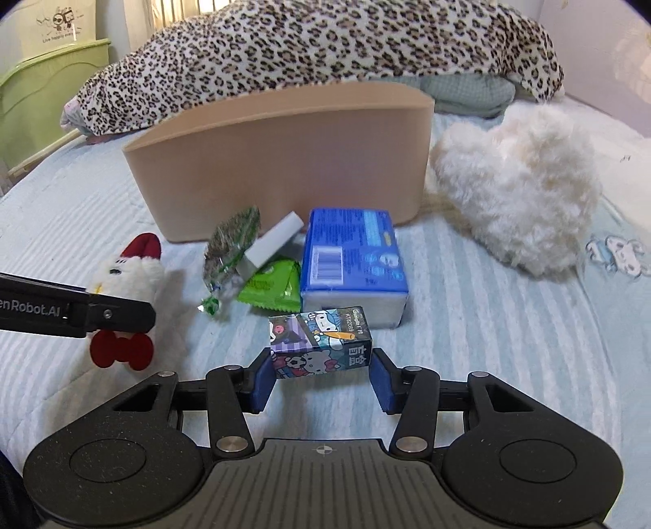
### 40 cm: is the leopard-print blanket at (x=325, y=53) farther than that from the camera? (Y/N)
Y.

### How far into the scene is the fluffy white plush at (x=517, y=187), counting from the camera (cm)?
20.0 cm.

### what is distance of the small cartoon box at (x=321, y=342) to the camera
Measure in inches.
5.1 in.

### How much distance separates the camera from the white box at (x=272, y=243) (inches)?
9.0 in.

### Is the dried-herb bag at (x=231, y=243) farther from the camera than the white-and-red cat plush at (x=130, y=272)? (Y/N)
Y.

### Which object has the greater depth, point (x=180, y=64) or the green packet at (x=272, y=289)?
Point (x=180, y=64).

